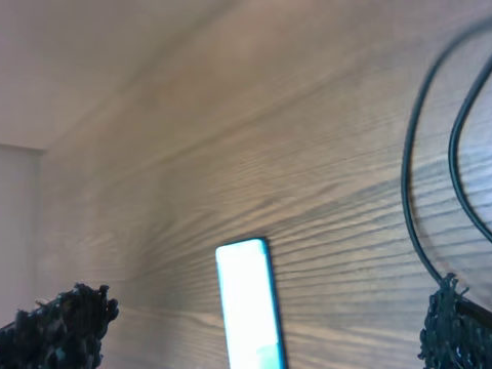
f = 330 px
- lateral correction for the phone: Left.
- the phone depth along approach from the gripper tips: 19.8 centimetres.
